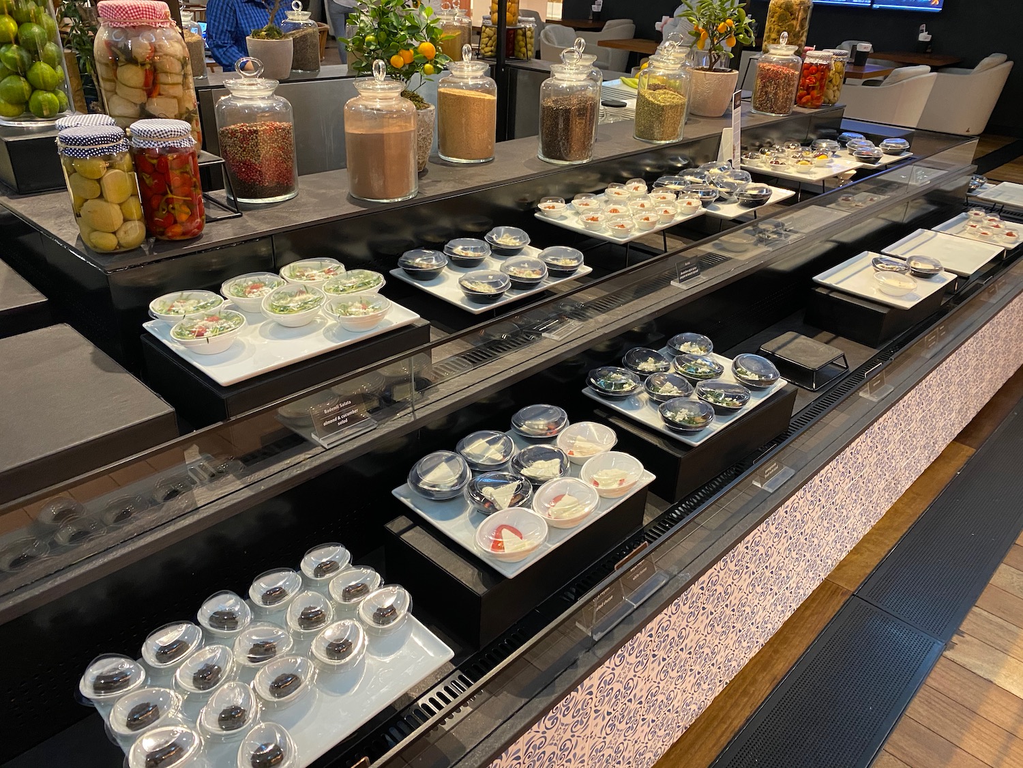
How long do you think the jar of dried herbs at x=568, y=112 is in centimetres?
26
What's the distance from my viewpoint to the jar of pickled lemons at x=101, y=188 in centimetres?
165
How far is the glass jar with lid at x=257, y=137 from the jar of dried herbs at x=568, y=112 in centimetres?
77
